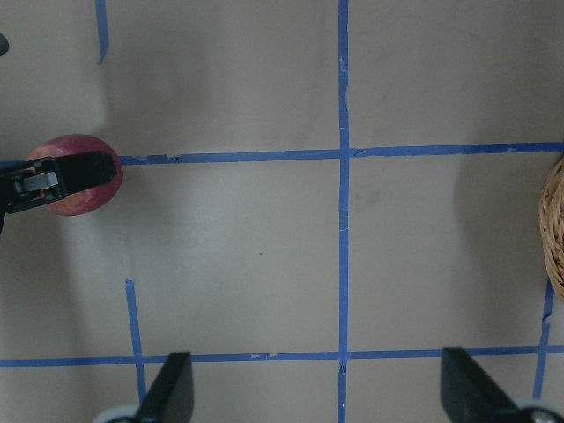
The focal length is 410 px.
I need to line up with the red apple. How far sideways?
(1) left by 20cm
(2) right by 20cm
1
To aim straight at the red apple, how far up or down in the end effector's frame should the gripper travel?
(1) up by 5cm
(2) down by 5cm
1
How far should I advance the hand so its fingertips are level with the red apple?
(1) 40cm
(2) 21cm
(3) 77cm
2
